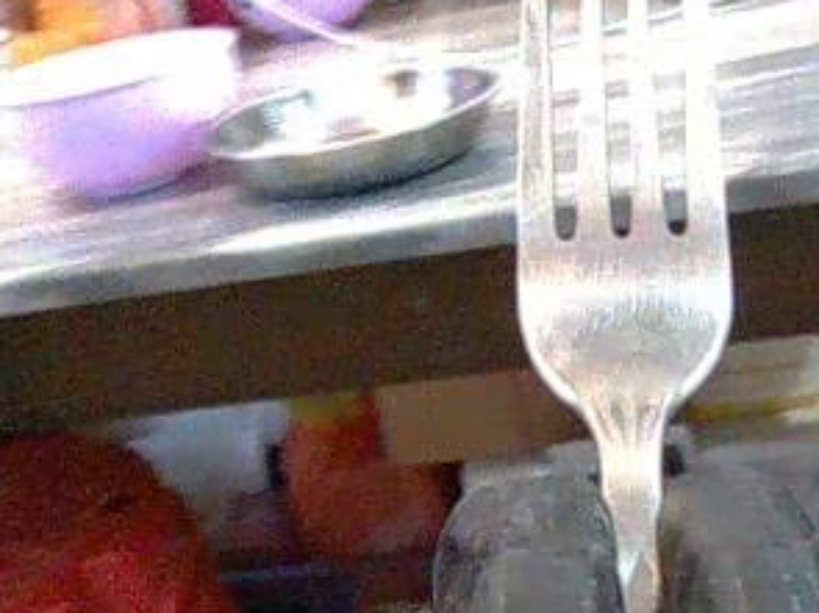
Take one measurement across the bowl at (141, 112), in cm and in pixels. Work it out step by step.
Real size ≈ 12.3 cm
Endpoints: (3, 140), (235, 94)
Size in pixels = √((235 − 3)² + (140 − 94)²) = 237 px
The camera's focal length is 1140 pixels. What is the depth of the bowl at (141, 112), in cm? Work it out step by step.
Depth = focal length × real size ÷ size in pixels = 1140 × 12.3 ÷ 237 = 59.2 cm
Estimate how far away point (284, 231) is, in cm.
52.3
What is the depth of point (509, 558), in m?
0.08
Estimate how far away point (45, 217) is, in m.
0.61
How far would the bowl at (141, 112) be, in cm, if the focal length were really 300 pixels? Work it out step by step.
Depth = focal length × real size ÷ size in pixels = 300 × 12.3 ÷ 237 = 15.6 cm
